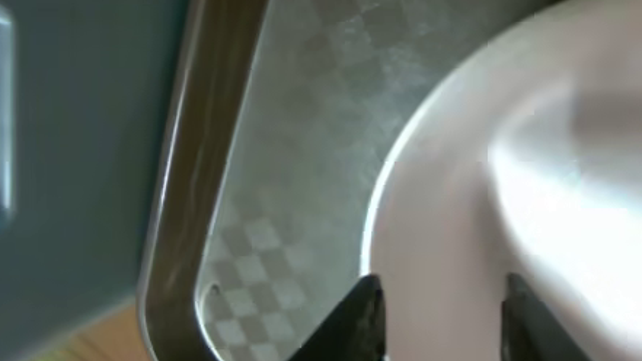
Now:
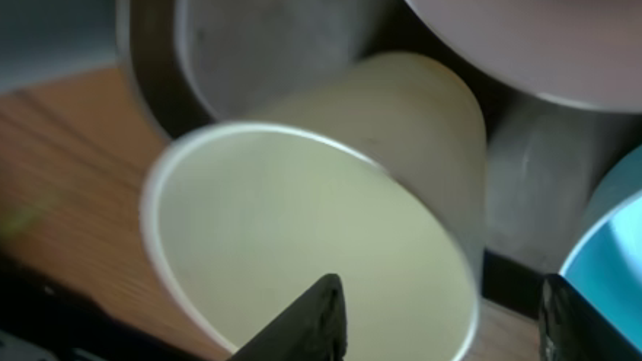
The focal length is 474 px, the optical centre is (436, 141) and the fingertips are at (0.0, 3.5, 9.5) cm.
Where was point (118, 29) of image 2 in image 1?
[140, 287]
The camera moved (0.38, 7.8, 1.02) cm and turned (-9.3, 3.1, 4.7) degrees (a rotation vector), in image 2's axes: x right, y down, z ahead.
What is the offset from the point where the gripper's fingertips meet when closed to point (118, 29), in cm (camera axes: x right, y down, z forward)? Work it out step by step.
Same point in image 1: (140, 287)
Lens distortion: small
Corrected for the turn = (140, 287) rotated by (9.3, -3.1, -4.7) degrees = (126, 234)
Parallax in y = 234 - 29 = 205 px
Pixels from centre = 234 - 141 = 93 px
Depth = (focal length × move down - pixels from centre × move ahead) / parallax = (474 × 7.8 - 93 × 1.02) / 205 = (3697.2 - 94.86) / 205 = 3602.34 / 205 = 17.6 cm
Right of the camera ≈ -12.0 cm
Down from the camera ≈ -4.2 cm
From the fingertips = (right, down, depth) - fingertips = (-12.0, -4.2, 17.6) - (0.0, 3.5, 9.5) = (-12.0, -7.7, 8.1) cm
Between the fingers? no
